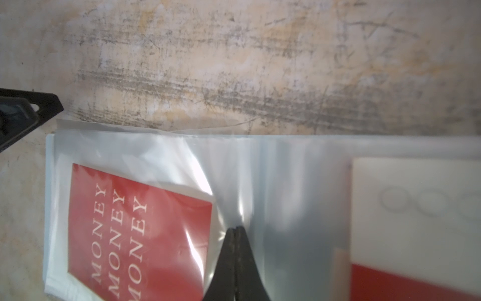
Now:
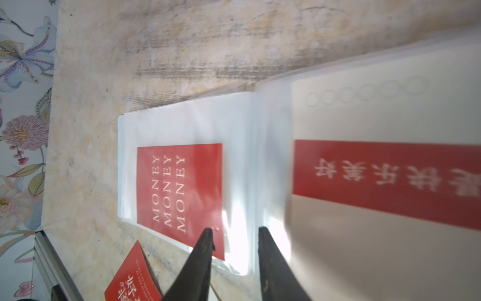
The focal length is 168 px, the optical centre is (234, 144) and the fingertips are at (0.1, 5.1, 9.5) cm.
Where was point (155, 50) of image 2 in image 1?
[109, 46]
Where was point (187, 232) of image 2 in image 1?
out of view
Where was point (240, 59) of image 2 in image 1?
[243, 82]
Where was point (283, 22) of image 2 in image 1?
[316, 37]
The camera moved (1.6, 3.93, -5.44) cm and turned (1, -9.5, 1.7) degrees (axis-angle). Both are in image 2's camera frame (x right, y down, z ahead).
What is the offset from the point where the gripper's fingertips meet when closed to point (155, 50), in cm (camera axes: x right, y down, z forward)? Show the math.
In image 1: (109, 46)
Lens distortion: small, but non-square pixels can throw off triangulation
Depth by eye ~ 21.8 cm
Right of the camera ~ -10.2 cm
Down from the camera ~ -11.3 cm
From the fingertips = (right, down, depth) - fingertips = (-10.2, -11.3, 21.8) - (0.1, 5.1, 9.5) = (-10.3, -16.4, 12.3) cm
Between the fingers? no
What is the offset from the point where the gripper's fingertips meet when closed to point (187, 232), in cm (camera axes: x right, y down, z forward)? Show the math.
In image 1: out of view, so can't triangulate
Depth by eye ~ 16.2 cm
Right of the camera ~ -4.6 cm
Down from the camera ~ 7.9 cm
From the fingertips = (right, down, depth) - fingertips = (-4.6, 7.9, 16.2) - (0.1, 5.1, 9.5) = (-4.7, 2.8, 6.7) cm
Between the fingers? no
